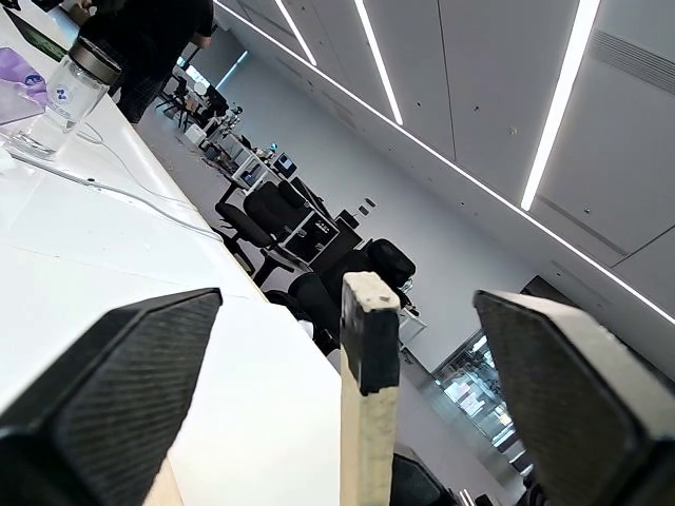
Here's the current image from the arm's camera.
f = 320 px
**More than 600 mm between the camera and the point at (76, 261)?**
No

**In terms of distance to the camera, which is greater: the point at (258, 406) or the point at (196, 339)?**
The point at (258, 406)

**Give me the depth of the point at (372, 366). Roughly is fine.**
78 mm

**What's the z-distance of the point at (479, 300) from the camera? Roughly is fine.**
93 mm

**the point at (115, 178) or the point at (131, 361) nearer to camera**
The point at (131, 361)

**Distance between the point at (258, 406) and the point at (196, 339) please
Roughly is fine.**
378 mm

**Distance from the point at (76, 261) to the point at (131, 361)? Roughly is fine.**
427 mm

**Compute the norm of the vector from the point at (115, 178) to the point at (479, 300). Roughly is fine.**
763 mm

